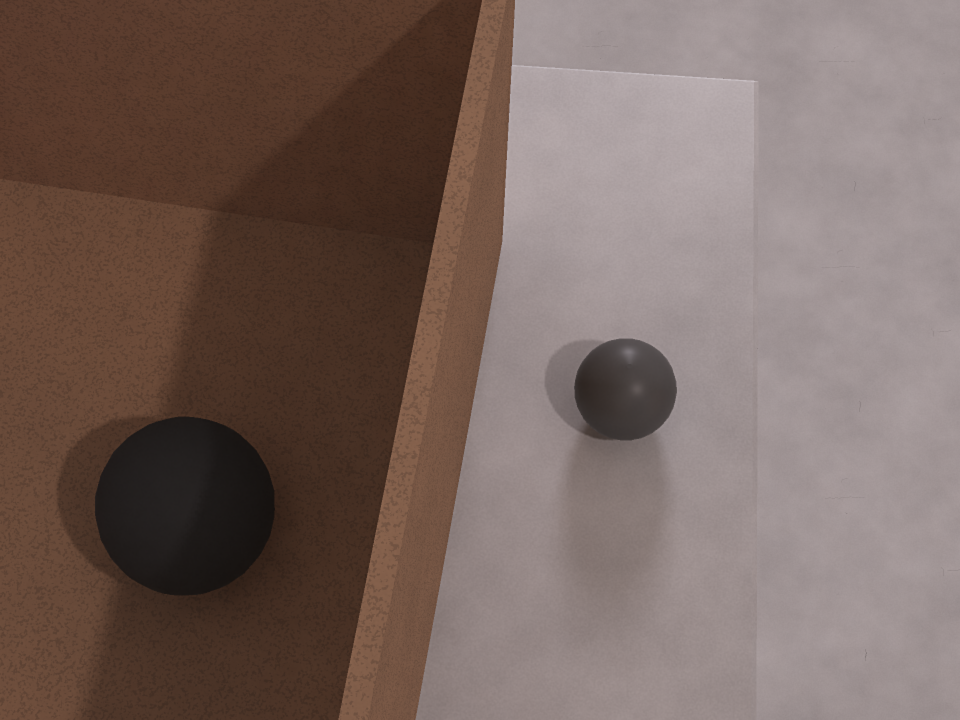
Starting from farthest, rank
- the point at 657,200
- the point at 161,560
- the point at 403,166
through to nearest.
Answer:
1. the point at 657,200
2. the point at 403,166
3. the point at 161,560

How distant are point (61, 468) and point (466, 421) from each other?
13.7 centimetres

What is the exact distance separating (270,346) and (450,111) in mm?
113

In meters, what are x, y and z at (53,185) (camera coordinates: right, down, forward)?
(-0.154, -0.063, 0.708)

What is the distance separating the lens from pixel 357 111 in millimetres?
633

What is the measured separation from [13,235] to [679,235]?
239mm

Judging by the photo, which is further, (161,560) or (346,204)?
(346,204)

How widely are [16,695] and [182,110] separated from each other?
19.8 centimetres

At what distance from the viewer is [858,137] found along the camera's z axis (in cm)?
153.8

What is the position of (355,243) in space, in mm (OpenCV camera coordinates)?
(-45, -42, 700)

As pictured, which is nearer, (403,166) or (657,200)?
(403,166)

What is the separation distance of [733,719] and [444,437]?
146 mm

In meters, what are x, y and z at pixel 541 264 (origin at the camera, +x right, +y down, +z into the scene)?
(0.022, -0.034, 0.701)

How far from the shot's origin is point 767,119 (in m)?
1.544

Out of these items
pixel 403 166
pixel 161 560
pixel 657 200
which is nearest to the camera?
pixel 161 560

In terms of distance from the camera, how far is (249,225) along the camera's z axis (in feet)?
2.304

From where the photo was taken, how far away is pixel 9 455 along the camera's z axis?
660 mm

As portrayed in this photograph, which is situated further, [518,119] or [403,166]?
[518,119]

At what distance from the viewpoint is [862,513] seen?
139.3 cm

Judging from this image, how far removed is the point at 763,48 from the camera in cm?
157.5

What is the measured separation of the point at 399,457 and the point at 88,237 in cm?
25.9

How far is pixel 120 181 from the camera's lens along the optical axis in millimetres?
697

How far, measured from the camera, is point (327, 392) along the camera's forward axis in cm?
67.3
